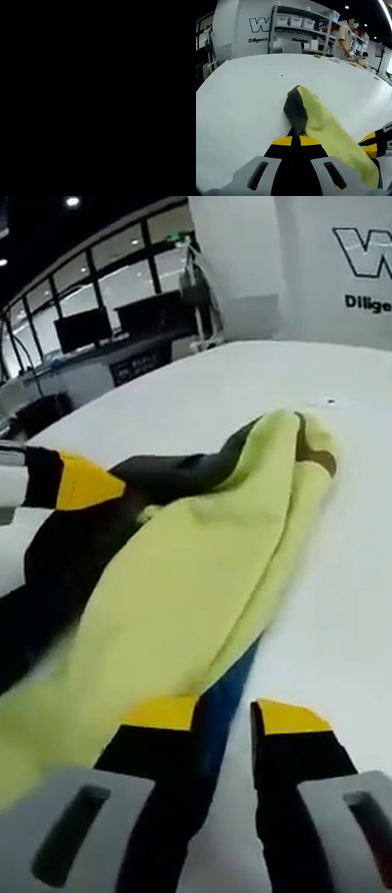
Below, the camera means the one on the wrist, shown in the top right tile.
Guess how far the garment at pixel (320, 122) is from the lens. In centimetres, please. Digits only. 16.2
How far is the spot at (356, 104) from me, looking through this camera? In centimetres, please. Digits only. 26.2
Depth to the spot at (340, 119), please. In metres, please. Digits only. 0.204
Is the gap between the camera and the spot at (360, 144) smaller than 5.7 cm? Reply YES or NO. NO
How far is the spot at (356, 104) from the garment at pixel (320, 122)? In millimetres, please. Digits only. 207
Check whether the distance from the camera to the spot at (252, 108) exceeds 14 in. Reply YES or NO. NO
